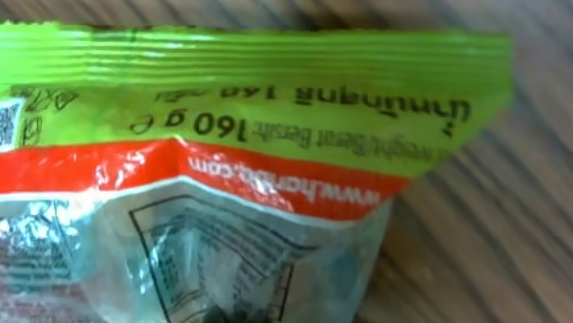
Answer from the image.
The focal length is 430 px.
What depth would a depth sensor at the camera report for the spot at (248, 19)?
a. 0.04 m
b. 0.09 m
b
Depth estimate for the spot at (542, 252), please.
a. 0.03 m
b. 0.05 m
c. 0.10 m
c
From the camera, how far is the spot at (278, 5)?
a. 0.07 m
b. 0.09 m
b
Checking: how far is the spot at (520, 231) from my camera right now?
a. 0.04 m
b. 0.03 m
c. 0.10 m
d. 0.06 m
c
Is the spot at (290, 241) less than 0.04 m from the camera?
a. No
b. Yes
a
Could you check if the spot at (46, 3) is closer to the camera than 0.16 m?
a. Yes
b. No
a
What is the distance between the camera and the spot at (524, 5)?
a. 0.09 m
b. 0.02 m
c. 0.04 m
a
